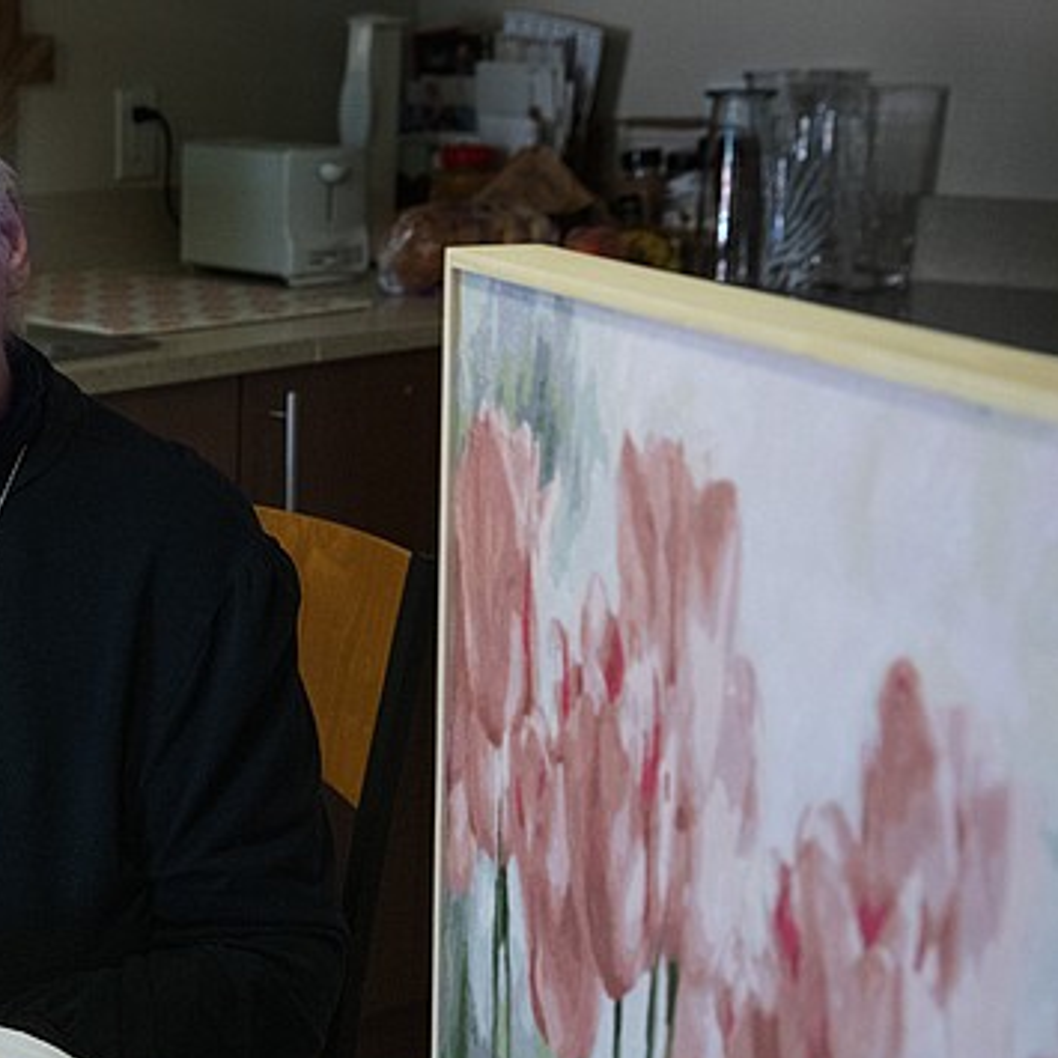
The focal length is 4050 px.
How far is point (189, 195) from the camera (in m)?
4.553
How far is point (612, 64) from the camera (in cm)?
460.4
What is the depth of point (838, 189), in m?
4.234
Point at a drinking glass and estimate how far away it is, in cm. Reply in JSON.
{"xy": [815, 180], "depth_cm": 423.0}
